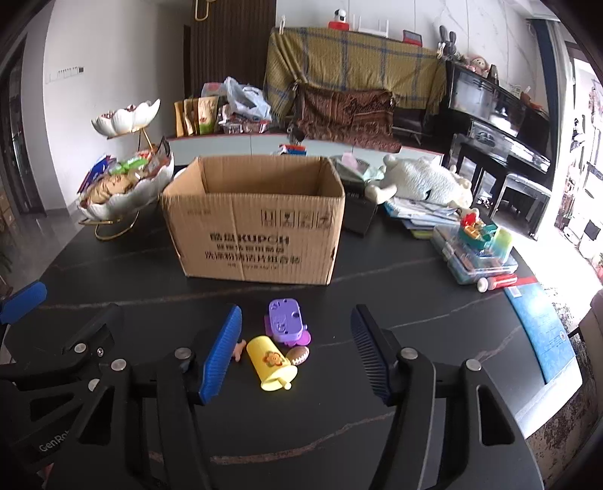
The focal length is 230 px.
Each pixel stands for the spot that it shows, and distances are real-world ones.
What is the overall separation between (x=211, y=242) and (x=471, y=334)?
16.59 inches

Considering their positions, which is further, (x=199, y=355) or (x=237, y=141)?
(x=237, y=141)

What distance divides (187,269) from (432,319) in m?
0.396

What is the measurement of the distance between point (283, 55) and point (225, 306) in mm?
1581

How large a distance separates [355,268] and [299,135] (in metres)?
1.193

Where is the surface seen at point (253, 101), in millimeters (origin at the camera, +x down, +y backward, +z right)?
(-944, -1299, -272)

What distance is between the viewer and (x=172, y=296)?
32.5 centimetres

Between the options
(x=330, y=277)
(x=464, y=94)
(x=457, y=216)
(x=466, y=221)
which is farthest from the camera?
(x=464, y=94)

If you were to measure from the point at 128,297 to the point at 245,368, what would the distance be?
0.785 feet

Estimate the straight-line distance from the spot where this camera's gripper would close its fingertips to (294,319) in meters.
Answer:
0.157

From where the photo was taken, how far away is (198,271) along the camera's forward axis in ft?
1.135

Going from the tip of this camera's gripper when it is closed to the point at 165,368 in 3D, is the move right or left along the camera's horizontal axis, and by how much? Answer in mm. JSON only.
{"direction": "left", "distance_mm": 47}

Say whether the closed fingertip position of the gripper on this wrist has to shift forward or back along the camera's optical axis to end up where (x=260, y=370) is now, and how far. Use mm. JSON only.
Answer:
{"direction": "forward", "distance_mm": 88}

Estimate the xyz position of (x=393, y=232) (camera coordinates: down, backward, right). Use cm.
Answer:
(-2.9, -47.6, 21.6)

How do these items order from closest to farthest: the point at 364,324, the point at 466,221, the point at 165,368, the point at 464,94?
1. the point at 165,368
2. the point at 364,324
3. the point at 466,221
4. the point at 464,94

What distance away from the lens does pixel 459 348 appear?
0.253m

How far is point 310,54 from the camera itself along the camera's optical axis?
1151mm

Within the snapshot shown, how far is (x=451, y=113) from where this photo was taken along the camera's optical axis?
44.33 inches

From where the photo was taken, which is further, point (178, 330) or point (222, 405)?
point (178, 330)

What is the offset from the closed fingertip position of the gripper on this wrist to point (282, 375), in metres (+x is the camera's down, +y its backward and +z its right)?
(0.098, -0.084, -0.015)

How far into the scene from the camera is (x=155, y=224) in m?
0.479

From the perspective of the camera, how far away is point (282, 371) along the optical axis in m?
0.213

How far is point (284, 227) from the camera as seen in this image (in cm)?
28.3

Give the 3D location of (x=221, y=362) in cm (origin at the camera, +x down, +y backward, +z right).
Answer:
(4.7, -8.2, -3.0)

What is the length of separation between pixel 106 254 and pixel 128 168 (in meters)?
0.200

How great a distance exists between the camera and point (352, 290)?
1.143 ft

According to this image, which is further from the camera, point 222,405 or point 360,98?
point 360,98
